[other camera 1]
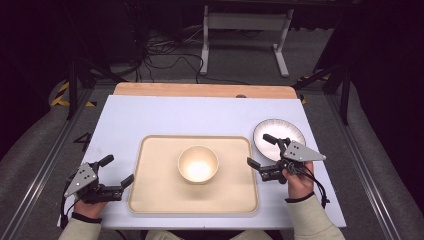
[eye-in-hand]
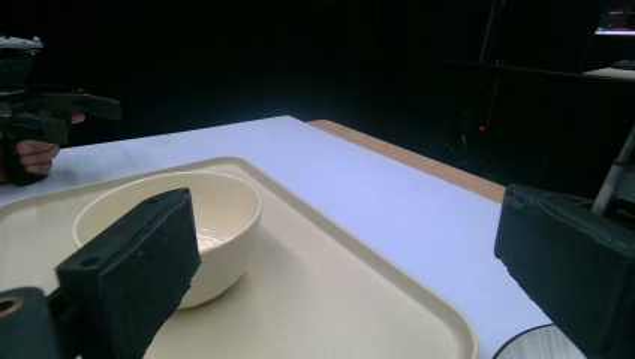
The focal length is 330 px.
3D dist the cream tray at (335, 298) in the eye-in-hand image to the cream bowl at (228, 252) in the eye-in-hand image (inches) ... 3.6
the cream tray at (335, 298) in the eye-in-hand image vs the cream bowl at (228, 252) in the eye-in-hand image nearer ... cream bowl
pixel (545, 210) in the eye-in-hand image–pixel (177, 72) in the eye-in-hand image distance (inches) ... 32.1
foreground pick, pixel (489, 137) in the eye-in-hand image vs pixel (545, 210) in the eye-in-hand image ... pixel (545, 210) in the eye-in-hand image
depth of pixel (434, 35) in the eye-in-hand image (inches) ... 56.4
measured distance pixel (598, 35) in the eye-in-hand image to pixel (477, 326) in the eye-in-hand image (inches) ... 57.9
